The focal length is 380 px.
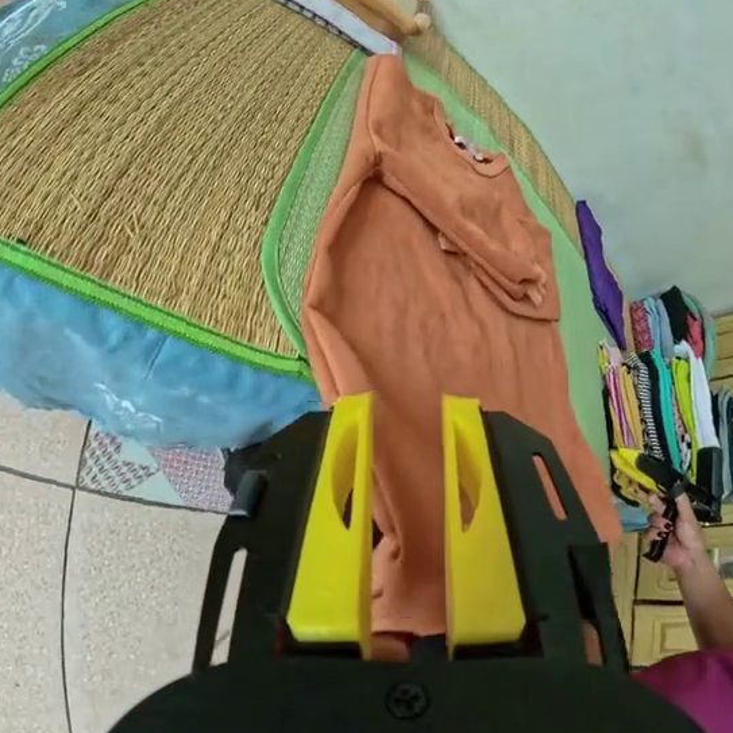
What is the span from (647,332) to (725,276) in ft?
2.085

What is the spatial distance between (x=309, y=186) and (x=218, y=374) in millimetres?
250

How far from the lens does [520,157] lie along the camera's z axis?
102.7 cm

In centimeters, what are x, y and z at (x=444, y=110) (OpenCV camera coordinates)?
(16.2, -59.3, 75.7)

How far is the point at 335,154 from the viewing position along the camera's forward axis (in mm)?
478

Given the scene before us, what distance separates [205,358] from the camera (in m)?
0.321

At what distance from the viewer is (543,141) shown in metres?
1.196

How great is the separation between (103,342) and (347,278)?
0.254 metres

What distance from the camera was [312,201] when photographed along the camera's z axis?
16.93 inches

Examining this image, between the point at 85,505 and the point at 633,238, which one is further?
the point at 633,238

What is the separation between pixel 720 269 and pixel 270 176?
2250mm

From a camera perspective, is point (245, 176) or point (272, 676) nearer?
point (272, 676)

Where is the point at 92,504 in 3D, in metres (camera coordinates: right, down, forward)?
(-0.645, 0.293, 0.716)

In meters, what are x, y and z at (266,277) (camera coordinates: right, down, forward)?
(-0.097, -0.087, 0.361)

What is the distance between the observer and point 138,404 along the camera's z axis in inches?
14.97

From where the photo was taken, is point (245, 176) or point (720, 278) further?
point (720, 278)

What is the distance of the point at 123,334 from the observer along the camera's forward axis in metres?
0.284

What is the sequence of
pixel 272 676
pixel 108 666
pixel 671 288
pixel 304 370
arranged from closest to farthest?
pixel 272 676, pixel 304 370, pixel 108 666, pixel 671 288

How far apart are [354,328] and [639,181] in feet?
5.124

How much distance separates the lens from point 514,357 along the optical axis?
0.642 metres

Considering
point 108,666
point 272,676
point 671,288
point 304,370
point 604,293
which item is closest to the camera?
point 272,676

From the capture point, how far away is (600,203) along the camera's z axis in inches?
54.15

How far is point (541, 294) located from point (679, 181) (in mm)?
1179
